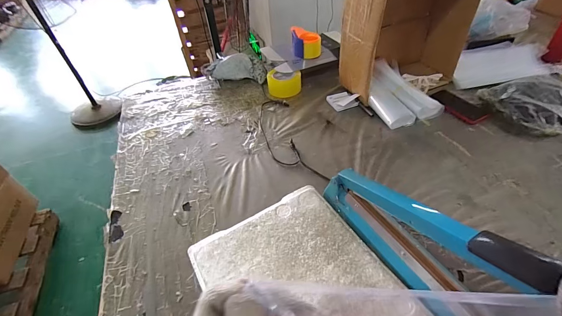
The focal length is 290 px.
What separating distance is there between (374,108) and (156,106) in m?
0.740

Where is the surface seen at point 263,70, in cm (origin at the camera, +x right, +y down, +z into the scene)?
(-6.5, -33.2, 109.0)

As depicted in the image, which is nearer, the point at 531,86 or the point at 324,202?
the point at 324,202

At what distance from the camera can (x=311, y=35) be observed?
1.034 meters

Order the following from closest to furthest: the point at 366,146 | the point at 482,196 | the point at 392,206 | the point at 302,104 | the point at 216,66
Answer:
the point at 392,206, the point at 482,196, the point at 366,146, the point at 302,104, the point at 216,66

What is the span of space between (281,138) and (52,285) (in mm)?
1315

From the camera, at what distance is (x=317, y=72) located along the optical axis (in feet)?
3.752

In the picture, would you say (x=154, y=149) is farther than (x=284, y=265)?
Yes

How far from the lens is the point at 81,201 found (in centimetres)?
168.3

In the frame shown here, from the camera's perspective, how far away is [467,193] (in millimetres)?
659

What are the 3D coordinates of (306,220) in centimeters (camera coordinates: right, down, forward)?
(5.0, 12.2, 56.6)

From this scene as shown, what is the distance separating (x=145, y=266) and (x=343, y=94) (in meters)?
0.757

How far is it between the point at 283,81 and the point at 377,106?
0.334 meters

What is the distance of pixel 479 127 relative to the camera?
2.708ft

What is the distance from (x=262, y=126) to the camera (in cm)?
89.1

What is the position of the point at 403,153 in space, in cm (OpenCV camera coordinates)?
(32.5, -1.2, 76.5)

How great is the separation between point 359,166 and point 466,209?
0.817 ft

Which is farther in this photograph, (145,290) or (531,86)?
(531,86)

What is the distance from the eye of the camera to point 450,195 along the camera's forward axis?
65.8 cm

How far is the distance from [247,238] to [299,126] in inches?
17.22

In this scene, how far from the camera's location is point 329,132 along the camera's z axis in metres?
0.843

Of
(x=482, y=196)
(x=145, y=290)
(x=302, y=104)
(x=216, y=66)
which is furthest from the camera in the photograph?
(x=216, y=66)

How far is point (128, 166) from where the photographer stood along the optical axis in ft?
2.643
